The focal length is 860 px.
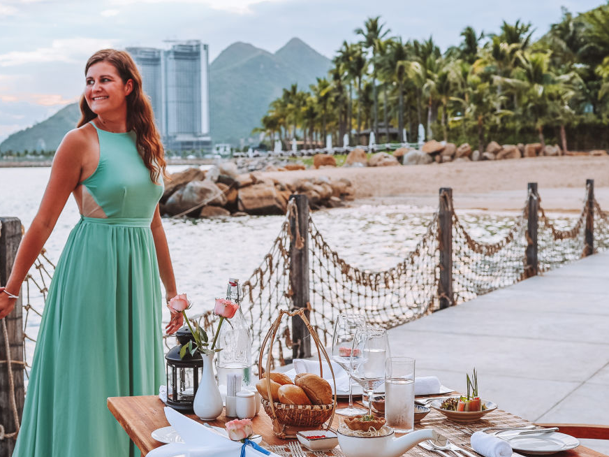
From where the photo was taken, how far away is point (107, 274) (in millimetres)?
2809

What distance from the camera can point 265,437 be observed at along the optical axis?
1.92 metres

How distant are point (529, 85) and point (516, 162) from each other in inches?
290

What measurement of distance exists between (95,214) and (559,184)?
36579 millimetres

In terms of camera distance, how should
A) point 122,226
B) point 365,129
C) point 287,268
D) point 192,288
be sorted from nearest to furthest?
1. point 122,226
2. point 287,268
3. point 192,288
4. point 365,129

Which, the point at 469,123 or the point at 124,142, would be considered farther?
the point at 469,123

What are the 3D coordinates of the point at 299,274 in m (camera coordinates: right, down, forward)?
(-0.04, 0.31, 5.87)

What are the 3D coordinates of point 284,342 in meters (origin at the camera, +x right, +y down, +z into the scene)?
(-0.15, 0.84, 6.34)

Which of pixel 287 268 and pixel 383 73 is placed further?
pixel 383 73

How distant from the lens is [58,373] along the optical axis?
110 inches

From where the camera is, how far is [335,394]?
1.98m

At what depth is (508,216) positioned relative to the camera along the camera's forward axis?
2782 centimetres

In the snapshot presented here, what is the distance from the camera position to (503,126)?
50229mm

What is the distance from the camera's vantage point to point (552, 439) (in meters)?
1.94

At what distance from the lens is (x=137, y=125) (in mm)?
2993

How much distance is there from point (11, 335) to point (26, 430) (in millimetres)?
1059

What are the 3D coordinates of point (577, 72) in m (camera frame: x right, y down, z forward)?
(15.41, -8.88, 50.84)

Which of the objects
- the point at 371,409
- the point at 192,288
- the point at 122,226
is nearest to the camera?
the point at 371,409

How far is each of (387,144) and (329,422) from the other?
5684 centimetres

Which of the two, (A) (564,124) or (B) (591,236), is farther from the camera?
(A) (564,124)

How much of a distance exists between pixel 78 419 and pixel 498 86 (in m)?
49.9

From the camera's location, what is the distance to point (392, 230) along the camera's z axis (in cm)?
2567

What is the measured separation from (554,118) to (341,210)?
1824 centimetres
